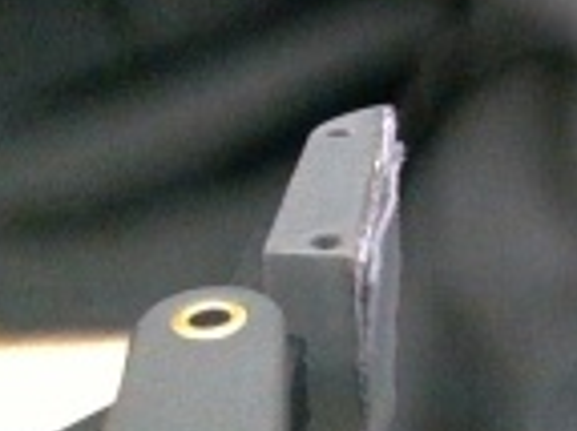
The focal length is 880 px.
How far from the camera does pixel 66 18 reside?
184 millimetres

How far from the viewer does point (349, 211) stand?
85 mm

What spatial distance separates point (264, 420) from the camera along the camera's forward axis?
63 mm

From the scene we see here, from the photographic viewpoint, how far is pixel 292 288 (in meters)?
0.079

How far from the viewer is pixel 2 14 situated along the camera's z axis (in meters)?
0.178

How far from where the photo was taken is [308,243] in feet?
0.260

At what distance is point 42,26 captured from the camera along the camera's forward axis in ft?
0.597

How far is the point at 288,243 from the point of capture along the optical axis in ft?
0.260

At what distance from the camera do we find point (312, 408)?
0.271ft
